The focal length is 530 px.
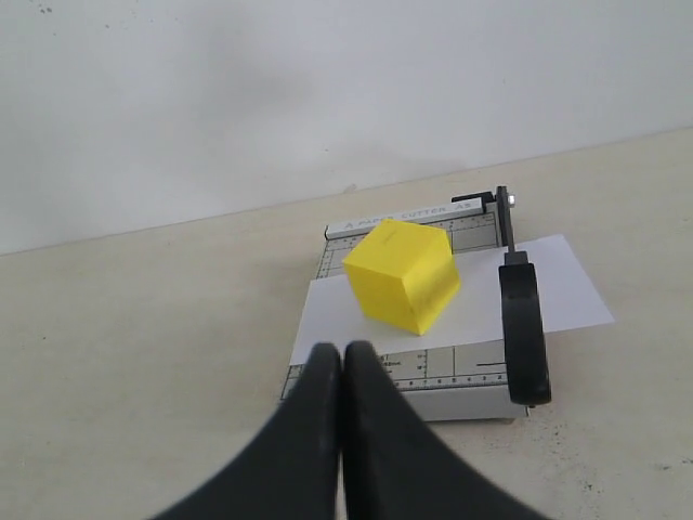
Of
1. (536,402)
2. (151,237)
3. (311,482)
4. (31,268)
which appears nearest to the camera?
(311,482)

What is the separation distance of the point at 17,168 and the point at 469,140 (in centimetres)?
65.9

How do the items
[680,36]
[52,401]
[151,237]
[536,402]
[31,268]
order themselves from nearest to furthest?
[536,402] < [680,36] < [52,401] < [151,237] < [31,268]

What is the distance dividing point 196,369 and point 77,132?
412 mm

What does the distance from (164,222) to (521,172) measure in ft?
1.71

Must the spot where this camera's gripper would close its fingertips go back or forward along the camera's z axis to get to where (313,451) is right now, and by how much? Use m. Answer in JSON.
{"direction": "back", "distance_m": 0.046}

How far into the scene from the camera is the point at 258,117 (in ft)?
2.19

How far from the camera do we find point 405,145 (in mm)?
651

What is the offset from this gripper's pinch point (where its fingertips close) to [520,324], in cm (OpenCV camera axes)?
(8.7, 1.1, 14.5)

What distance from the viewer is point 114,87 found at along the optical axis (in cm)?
68.3

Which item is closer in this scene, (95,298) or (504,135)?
(504,135)

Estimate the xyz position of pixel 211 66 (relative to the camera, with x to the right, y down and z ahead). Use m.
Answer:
(-0.158, -0.203, 0.637)

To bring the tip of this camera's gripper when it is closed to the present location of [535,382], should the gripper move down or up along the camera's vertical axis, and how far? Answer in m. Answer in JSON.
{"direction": "down", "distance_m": 0.030}

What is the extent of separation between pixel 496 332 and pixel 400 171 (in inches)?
12.82

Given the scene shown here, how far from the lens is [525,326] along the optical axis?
0.26 m

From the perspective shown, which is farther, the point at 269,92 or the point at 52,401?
the point at 269,92

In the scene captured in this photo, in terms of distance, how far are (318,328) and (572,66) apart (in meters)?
0.38

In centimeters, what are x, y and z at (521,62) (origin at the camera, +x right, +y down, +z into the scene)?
(18.5, -18.3, 56.3)

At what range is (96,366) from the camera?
23.23 inches

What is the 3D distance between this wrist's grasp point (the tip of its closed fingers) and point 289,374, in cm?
32.0

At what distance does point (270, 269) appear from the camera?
628 mm

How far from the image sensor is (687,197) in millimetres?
487

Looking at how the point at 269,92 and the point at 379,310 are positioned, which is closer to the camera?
the point at 379,310

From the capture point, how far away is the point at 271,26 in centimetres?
59.3

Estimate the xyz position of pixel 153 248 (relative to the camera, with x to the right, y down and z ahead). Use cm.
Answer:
(-27.8, 1.6, 77.8)

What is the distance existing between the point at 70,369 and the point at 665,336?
1.914 feet

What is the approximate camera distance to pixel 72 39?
2.144 ft
